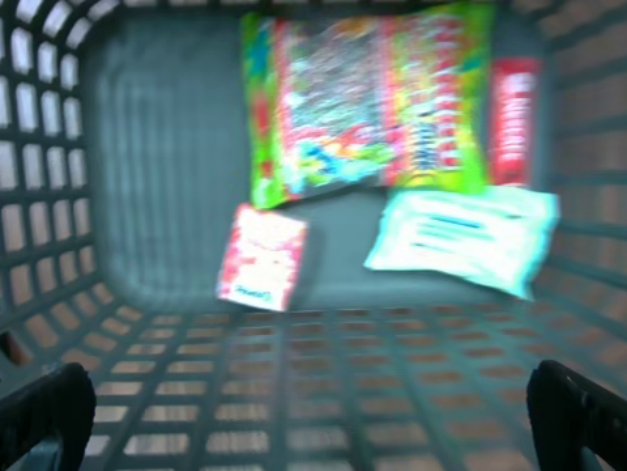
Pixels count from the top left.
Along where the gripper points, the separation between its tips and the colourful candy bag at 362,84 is 244 millimetres.
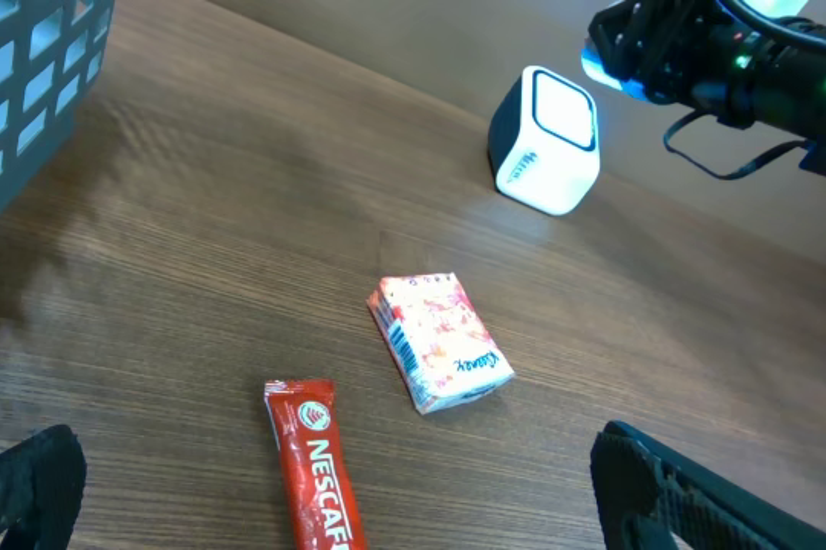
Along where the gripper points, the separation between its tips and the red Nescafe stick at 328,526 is 56 millimetres.
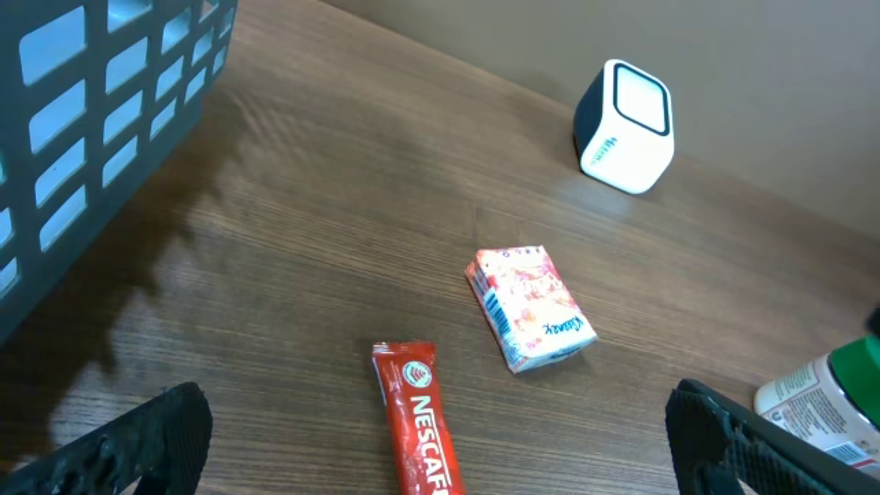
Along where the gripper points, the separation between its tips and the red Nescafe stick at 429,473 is 56 millimetres.
